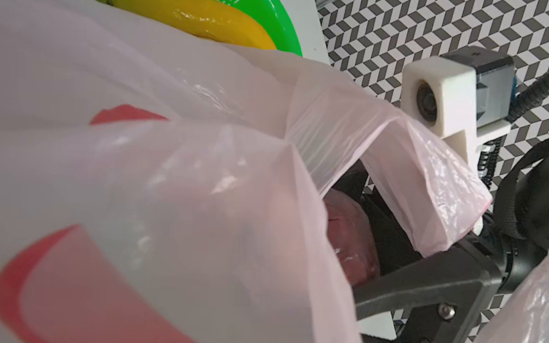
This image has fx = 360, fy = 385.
Compare the depth of pixel (450, 221) and pixel (455, 42). Which is farther?
Answer:
Pixel (455, 42) is the more distant one.
Of pixel (537, 195) and pixel (425, 317), which has the smaller depth?
Answer:
That's pixel (425, 317).
Compute the depth of pixel (410, 214) in camera coordinates. Answer in centimetres.
Answer:
About 15.4 cm from the camera.
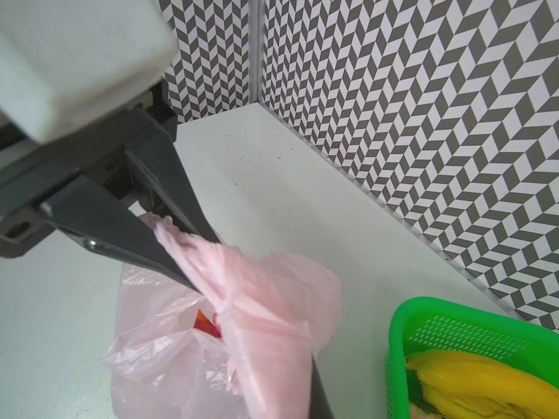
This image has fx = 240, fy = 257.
Compare the depth of pixel (334, 110) and pixel (32, 164). Which is farther?
Answer:
Pixel (334, 110) is the more distant one.
Of pixel (71, 393) and pixel (244, 45), which has the smaller depth?
Answer:
That's pixel (71, 393).
Compute the depth of pixel (96, 162) in camera coordinates. Answer in centimetres.
Answer:
About 9.6 cm from the camera.
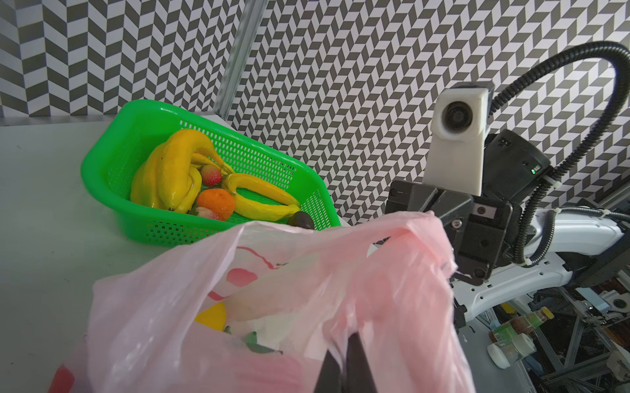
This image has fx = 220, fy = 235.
Compare the depth of pixel (378, 178) and the green basket at (153, 227). Which is farther?
Answer:
Pixel (378, 178) is the more distant one.
Of pixel (100, 272) and pixel (289, 60), which has the smaller depth?
Answer:
That's pixel (100, 272).
Compute the depth of pixel (408, 57) in camera coordinates. Answer in centimetres.
Answer:
About 55.6 cm from the camera.
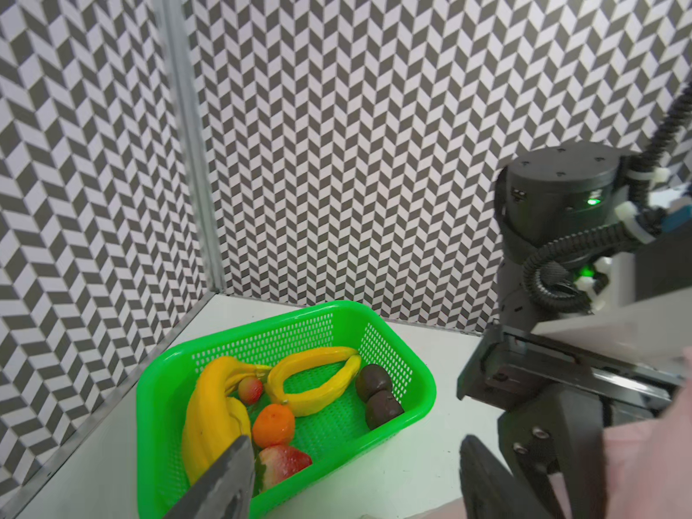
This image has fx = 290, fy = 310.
Compare the depth of pixel (154, 181) and pixel (5, 161). Which is farther?
Answer:
Pixel (154, 181) is the more distant one.
Of pixel (65, 396) and the basket at (161, 431), which has the smaller depth?
Answer:
That's the basket at (161, 431).
Compute the depth of pixel (275, 206) in camera coordinates. Answer in centimetres.
Answer:
About 66.7 cm from the camera.
